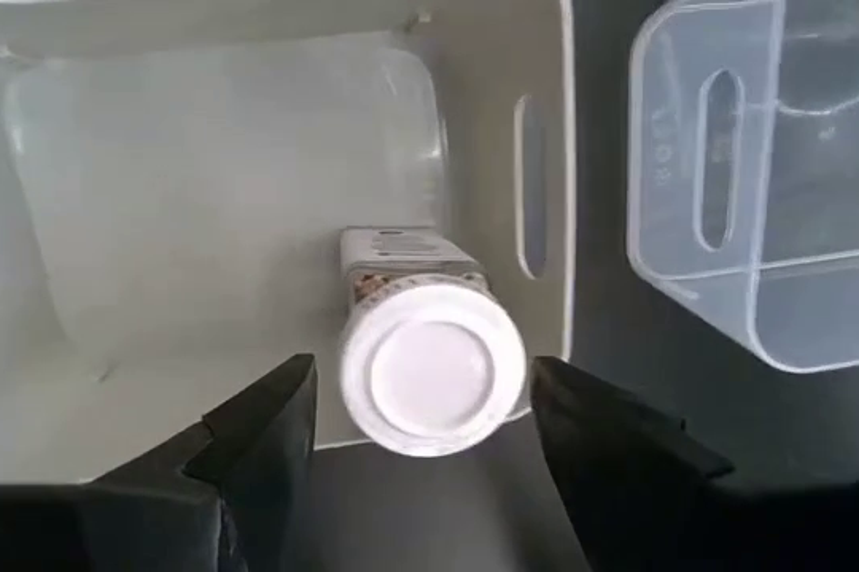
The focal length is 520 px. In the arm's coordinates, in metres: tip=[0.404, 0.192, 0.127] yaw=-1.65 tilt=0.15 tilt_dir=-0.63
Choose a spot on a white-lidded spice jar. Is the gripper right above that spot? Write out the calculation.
White-lidded spice jar: pixel (433, 363)
Spot straight below the gripper: (419, 366)
Offset right in the image: about 0.003 m
Offset up in the image: about 0.001 m
Image right, in the arm's axes = (cos(yaw), sin(yaw)) = (cos(-1.65), sin(-1.65)) = (-0.079, -0.997)
Image up, in the arm's axes = (-sin(yaw), cos(yaw)) = (0.997, -0.079)
Move = offset right * image right + offset up * image up = 0.003 * (-0.079, -0.997) + 0.001 * (0.997, -0.079) = (0.001, -0.003) m
Goal = tip + move = (0.404, 0.192) + (0.001, -0.003) = (0.405, 0.189) m
Distance to move = sqrt(0.001^2 + (-0.003)^2) = 0.003 m
Lined up (within 0.02 m)? 0.003 < 0.02, so yes
